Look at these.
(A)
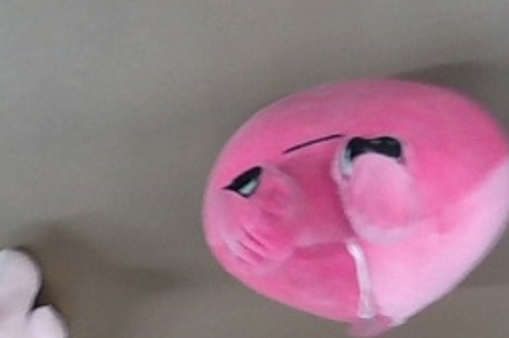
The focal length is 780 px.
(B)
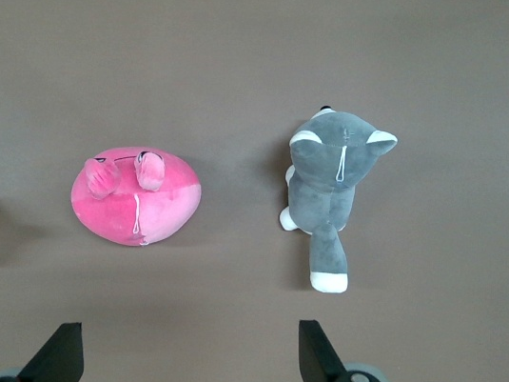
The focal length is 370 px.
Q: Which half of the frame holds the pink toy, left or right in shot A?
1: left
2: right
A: 2: right
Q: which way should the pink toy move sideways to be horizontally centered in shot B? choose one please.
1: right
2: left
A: 1: right
